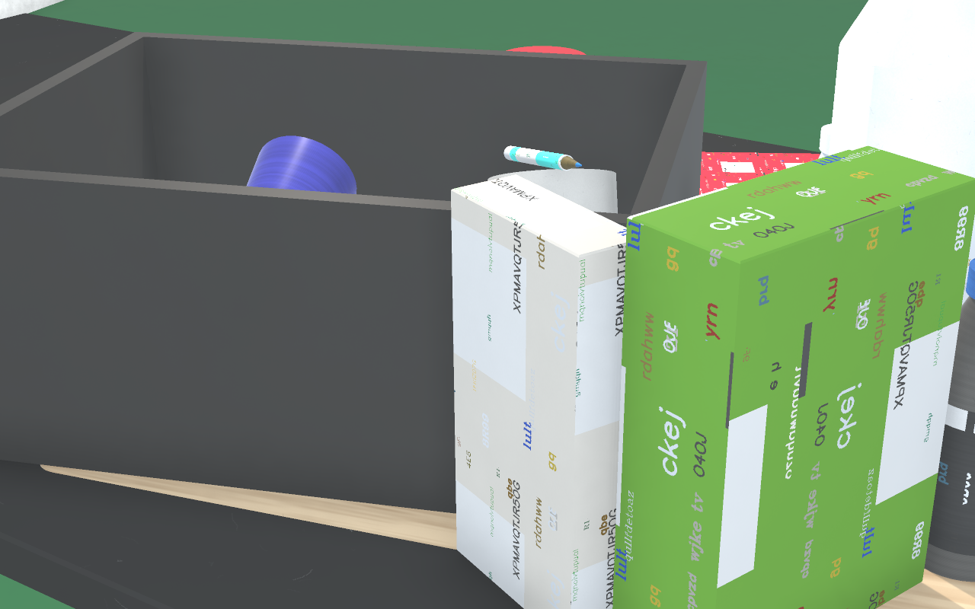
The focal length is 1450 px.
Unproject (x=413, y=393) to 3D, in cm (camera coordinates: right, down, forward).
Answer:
(-3.8, 4.5, 73.5)

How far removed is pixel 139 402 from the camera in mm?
775

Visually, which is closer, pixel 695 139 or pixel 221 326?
pixel 221 326

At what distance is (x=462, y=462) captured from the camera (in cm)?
70.0

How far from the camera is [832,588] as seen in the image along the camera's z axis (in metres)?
0.651

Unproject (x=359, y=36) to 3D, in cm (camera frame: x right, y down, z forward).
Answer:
(-40.9, -86.2, 464.0)

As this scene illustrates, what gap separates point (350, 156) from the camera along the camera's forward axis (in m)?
1.006

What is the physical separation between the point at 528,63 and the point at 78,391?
36.4 cm

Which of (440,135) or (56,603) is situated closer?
(440,135)

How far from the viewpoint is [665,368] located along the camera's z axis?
1.913ft

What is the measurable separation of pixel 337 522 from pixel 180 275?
0.496 feet

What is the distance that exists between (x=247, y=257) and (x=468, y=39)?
3.949m

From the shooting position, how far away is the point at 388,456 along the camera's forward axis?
75.4 cm

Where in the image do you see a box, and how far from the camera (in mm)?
[537, 390], 626 mm

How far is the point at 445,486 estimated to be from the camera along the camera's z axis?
75.4 centimetres

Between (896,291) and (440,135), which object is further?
(440,135)

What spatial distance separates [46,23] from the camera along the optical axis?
5.835ft

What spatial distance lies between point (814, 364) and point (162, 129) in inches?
23.39
